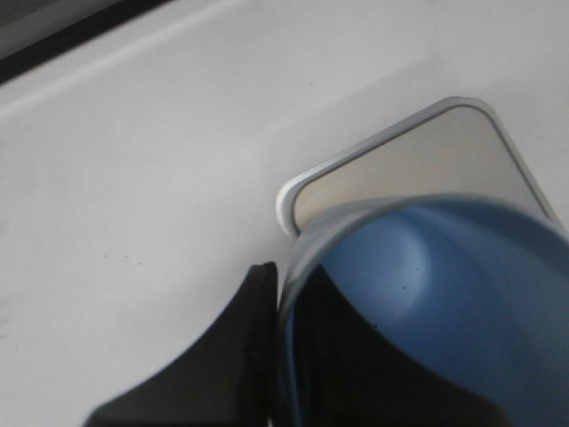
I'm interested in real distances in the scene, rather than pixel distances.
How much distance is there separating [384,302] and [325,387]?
5.40 inches

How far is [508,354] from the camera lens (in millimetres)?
153

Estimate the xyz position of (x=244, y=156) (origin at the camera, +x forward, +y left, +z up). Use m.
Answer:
(0.291, 0.028, 0.025)

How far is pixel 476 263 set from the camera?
17.2cm

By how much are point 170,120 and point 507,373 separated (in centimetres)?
23.7

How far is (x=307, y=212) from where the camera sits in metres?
0.252

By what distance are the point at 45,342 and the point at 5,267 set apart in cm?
5.4

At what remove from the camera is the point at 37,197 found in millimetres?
285

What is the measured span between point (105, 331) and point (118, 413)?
24.4 centimetres

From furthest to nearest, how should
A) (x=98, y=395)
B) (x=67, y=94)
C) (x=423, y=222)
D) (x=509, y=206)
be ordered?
1. (x=67, y=94)
2. (x=98, y=395)
3. (x=509, y=206)
4. (x=423, y=222)

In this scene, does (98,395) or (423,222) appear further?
(98,395)

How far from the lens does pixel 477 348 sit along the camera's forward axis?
0.161 m

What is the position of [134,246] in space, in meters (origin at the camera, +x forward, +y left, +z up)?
(0.283, 0.097, -0.034)

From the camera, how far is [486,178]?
260 mm

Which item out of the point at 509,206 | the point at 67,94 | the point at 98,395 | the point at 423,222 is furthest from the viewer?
the point at 67,94

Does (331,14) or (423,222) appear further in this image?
(331,14)

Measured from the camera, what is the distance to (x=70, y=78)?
0.295 m

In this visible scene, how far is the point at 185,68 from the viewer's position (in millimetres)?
298

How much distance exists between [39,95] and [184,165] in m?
0.107

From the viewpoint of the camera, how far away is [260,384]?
0.238ft

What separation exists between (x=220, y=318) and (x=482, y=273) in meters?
0.119

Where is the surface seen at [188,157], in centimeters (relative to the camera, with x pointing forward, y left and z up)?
(29.1, 6.4, 2.4)
